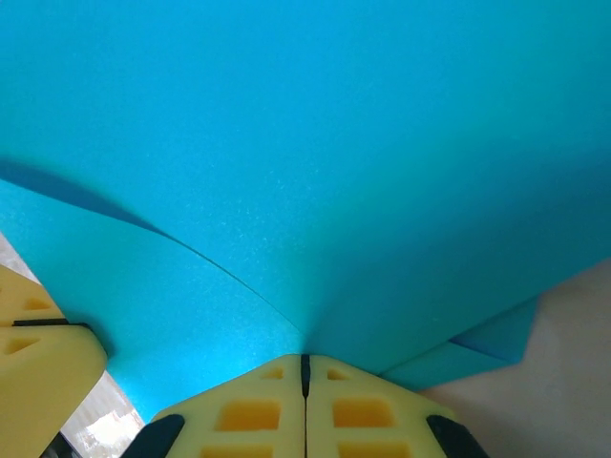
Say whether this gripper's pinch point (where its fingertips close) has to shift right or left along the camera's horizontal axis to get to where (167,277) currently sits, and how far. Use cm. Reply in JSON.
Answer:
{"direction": "left", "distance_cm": 3.4}

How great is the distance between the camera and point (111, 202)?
0.283ft

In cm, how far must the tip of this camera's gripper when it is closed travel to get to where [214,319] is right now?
2.7

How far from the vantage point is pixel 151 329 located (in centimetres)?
9.8

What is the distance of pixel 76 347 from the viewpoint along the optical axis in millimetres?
90

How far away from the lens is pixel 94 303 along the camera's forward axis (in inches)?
3.79

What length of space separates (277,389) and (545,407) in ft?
0.153

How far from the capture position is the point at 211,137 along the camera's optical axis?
73 mm

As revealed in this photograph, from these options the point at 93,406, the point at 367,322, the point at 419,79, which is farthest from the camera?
the point at 93,406

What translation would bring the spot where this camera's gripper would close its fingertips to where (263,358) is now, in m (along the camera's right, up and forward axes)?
(-0.011, 0.004, 0.001)

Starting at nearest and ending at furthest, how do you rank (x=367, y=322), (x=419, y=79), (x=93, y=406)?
(x=419, y=79) < (x=367, y=322) < (x=93, y=406)

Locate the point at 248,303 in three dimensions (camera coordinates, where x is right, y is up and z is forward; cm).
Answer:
(-1.4, -1.7, 9.0)

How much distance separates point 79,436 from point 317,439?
1.021ft

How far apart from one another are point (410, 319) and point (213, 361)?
5.6 cm

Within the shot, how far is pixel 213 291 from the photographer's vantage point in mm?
91

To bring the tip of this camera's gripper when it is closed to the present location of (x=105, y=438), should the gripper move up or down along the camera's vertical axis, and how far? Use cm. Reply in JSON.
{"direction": "down", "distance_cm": 9.6}

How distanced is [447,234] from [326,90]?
0.031m

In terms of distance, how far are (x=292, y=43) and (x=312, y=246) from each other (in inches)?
1.48

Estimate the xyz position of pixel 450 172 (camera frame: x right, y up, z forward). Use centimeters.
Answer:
(2.2, 0.9, 5.7)

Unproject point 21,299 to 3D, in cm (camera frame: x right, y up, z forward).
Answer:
(-7.3, -1.7, 9.5)

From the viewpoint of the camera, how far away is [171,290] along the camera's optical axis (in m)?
0.093

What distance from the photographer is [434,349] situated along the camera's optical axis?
7.0cm

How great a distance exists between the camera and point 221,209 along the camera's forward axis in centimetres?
8.0

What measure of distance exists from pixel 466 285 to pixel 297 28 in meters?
0.050

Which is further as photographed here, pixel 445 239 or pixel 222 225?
pixel 222 225

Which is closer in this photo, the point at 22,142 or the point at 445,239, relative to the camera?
the point at 445,239
